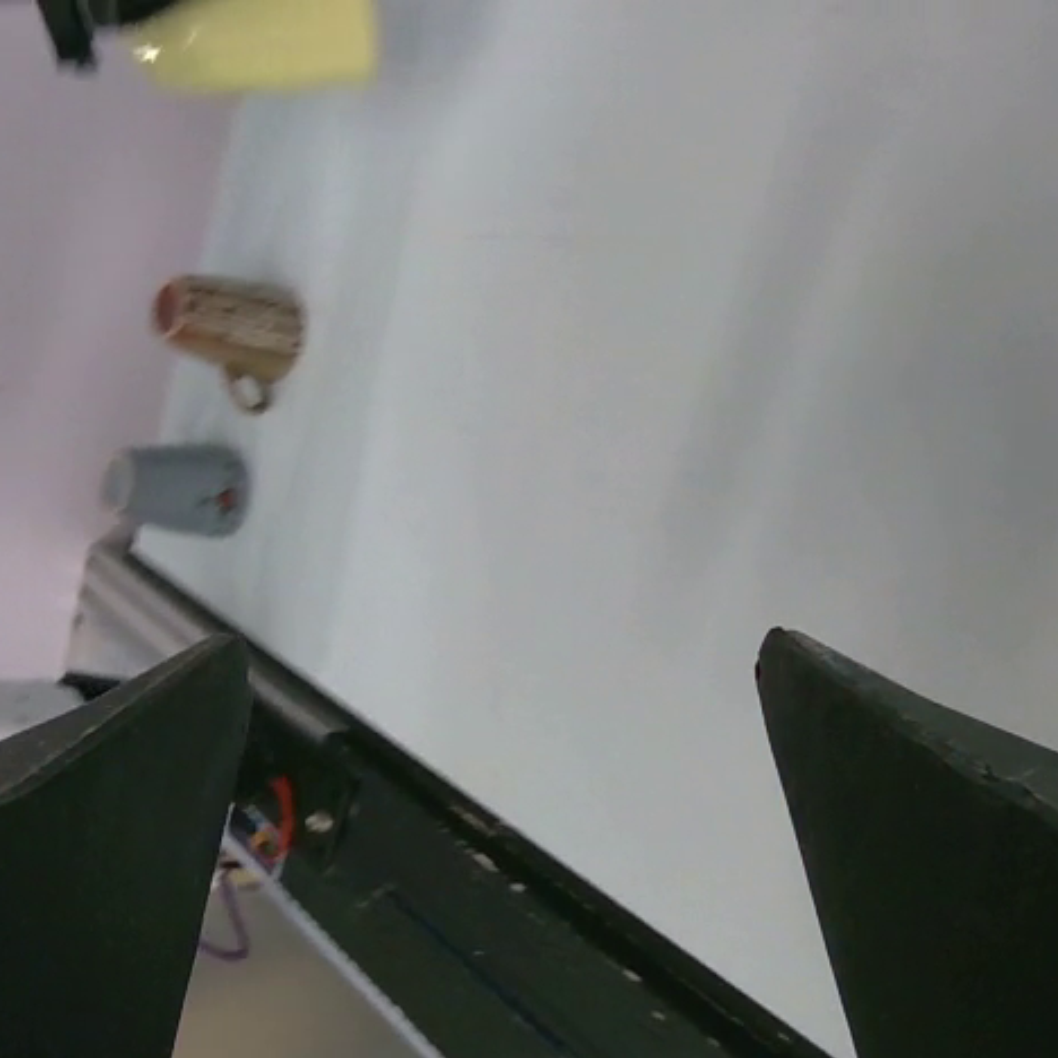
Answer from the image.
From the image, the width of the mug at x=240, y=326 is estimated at 9.0 cm.
